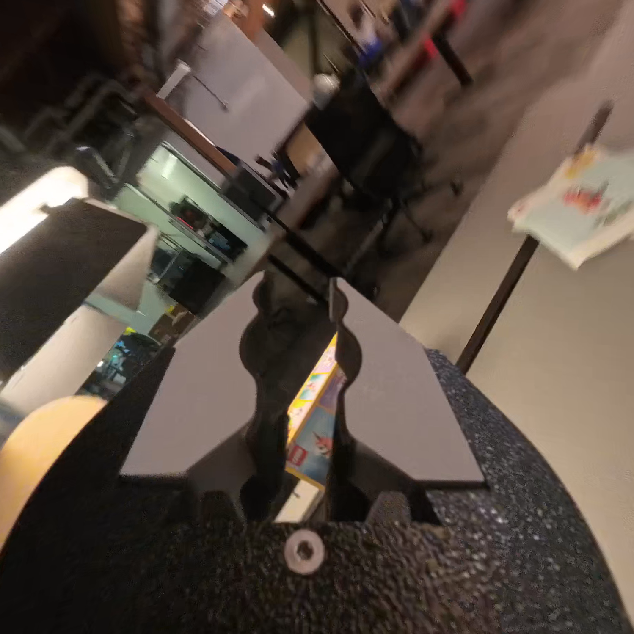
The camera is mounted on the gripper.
> Where along the depth axis is pixel (51, 75), counting from the camera? Answer in m.
3.49
> Which is the more distant of pixel (50, 118) and pixel (442, 242)?
pixel (50, 118)
> Which of these two is further from the camera: pixel (499, 236), pixel (617, 202)?
pixel (499, 236)
> Next, the distance between pixel (499, 236) and pixel (442, 242). Answer in m.
1.63
> what is distance of pixel (414, 116) to the camera
Answer in m.
4.00
